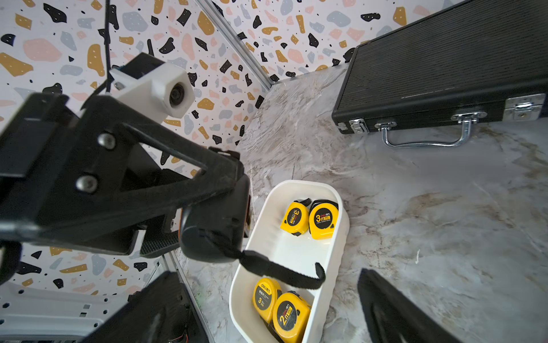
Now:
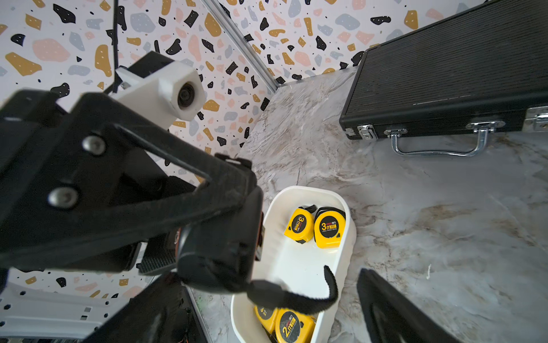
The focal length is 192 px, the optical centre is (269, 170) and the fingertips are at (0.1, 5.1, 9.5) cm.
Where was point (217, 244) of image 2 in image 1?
[214, 219]
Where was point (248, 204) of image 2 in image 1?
[238, 188]
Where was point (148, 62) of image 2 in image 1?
[140, 63]
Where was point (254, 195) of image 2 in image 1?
[242, 181]
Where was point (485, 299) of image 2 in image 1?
[468, 279]
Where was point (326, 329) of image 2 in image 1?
[321, 316]
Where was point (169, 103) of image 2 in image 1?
[162, 102]
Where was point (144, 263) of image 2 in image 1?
[145, 246]
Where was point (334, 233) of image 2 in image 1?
[328, 224]
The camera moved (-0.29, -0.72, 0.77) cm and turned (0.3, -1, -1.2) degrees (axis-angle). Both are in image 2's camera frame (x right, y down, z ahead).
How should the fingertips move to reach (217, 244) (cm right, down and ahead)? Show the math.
In image 1: (214, 219)
Lens distortion: small
Without the rotation = (214, 219) rotated by (-0.3, 1, 1.2) degrees = (217, 219)
Parallax in y = 219 - 244 = -25 px
Pixels from centre = 219 - 170 = 49 px
Depth = (focal length * move down - pixels from centre * move ahead) / parallax = (192 * (-0.72) - 49 * 0.77) / (-25) = (-138.24 - 37.73) / (-25) = -175.97 / (-25) = 7.0 cm
Right of the camera ~ -1.9 cm
Down from the camera ~ 2.5 cm
Offset = (right, down, depth) - fingertips = (-1.9, 2.5, 7.0) - (0.1, 5.1, 9.5) = (-2.0, -2.6, -2.5) cm
Between the fingers? no
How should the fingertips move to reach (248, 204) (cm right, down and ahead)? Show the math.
In image 1: (238, 188)
Lens distortion: small
Without the rotation = (238, 188) rotated by (-0.3, 1, 1.2) degrees = (241, 188)
Parallax in y = 188 - 204 = -16 px
Pixels from centre = 188 - 170 = 18 px
Depth = (focal length * move down - pixels from centre * move ahead) / parallax = (192 * (-0.72) - 18 * 0.77) / (-16) = (-138.24 - 13.86) / (-16) = -152.1 / (-16) = 9.5 cm
Right of the camera = (x - centre x) * depth / focal length = (248 - 269) * 9.5 / 192 = -1.0 cm
Down from the camera = (y - centre y) * depth / focal length = (204 - 170) * 9.5 / 192 = 1.7 cm
Offset = (right, down, depth) - fingertips = (-1.0, 1.7, 9.5) - (0.1, 5.1, 9.5) = (-1.1, -3.4, 0.0) cm
Between the fingers? no
